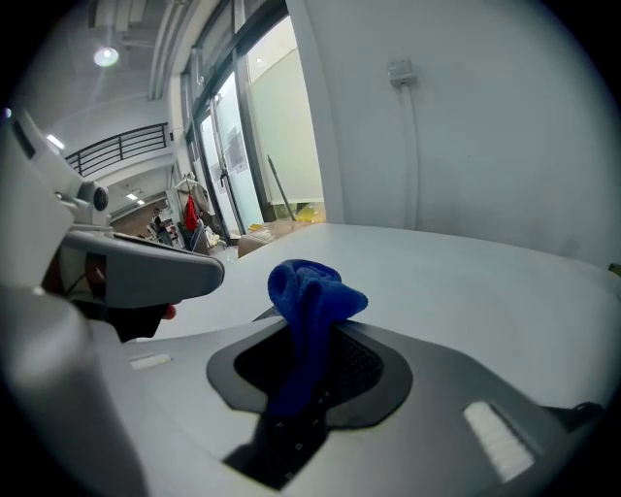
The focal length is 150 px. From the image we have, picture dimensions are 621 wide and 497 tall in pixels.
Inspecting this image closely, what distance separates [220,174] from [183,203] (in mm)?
1133

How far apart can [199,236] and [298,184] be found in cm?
84.7

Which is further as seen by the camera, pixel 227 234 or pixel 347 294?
pixel 227 234

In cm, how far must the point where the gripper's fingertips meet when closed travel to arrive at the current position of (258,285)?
16.9

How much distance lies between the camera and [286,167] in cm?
117.8

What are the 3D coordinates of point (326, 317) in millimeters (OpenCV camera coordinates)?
(9, 48, 90)

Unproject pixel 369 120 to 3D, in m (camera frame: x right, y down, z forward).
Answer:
(0.197, -0.435, 0.405)

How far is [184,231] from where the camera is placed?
8.326 feet

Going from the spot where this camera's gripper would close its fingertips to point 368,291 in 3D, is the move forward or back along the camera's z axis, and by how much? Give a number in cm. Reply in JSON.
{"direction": "forward", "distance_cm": 8.6}

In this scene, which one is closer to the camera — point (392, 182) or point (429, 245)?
point (429, 245)

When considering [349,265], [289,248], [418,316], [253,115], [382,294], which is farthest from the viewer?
[253,115]

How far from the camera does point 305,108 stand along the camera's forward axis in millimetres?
819

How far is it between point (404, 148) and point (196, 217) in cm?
302.5

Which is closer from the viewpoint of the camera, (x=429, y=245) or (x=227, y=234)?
(x=429, y=245)

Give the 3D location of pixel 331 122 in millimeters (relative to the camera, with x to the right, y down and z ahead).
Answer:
(71, -471, 469)

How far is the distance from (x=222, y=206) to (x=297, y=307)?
2993mm

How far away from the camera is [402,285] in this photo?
187 mm

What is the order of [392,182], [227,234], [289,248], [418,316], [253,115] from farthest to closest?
[227,234] → [253,115] → [392,182] → [289,248] → [418,316]

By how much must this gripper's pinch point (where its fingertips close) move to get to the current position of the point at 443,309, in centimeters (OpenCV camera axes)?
(16.3, 2.4, 2.5)

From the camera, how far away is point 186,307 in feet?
0.69

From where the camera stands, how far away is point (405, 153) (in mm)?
392

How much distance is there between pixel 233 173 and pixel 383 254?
2093 mm

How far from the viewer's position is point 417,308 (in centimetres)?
14.6

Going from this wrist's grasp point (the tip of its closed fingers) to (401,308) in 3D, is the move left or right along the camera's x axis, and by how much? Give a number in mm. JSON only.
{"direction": "right", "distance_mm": 114}

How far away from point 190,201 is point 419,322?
3.15 metres

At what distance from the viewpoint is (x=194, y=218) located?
2179 mm

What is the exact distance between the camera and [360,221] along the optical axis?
0.60 metres
